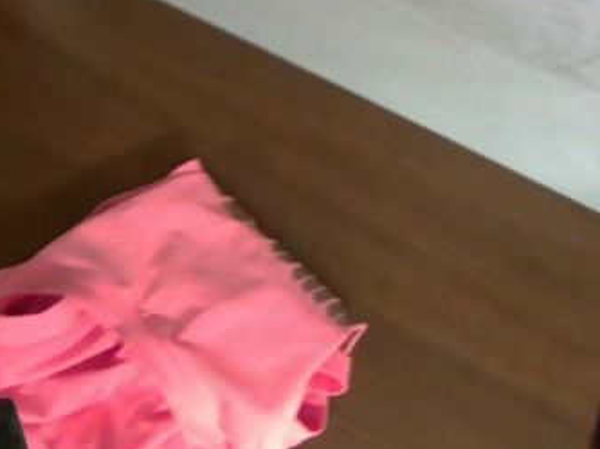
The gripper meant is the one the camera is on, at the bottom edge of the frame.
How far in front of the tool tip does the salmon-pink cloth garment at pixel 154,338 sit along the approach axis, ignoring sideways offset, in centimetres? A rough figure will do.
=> 19 centimetres.
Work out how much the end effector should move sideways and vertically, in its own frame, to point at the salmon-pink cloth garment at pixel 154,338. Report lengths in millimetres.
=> Left: 88 millimetres, down: 130 millimetres.
